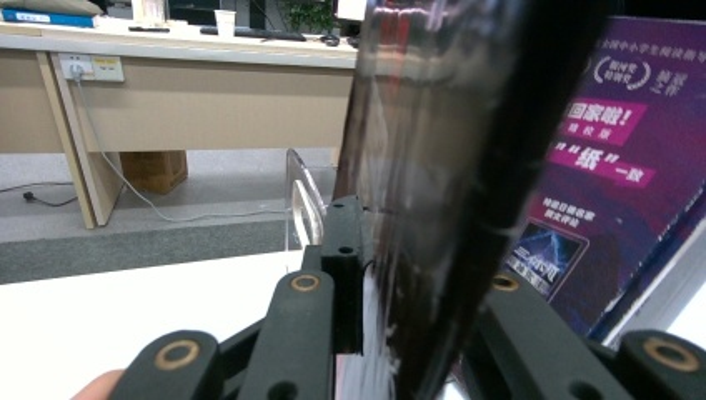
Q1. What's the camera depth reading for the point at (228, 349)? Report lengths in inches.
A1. around 2.6 inches

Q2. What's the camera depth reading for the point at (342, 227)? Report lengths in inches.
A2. around 4.0 inches

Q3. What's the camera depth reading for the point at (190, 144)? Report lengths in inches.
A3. around 56.2 inches

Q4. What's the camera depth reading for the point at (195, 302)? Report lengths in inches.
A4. around 12.9 inches

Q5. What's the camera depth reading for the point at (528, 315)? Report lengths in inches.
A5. around 2.5 inches

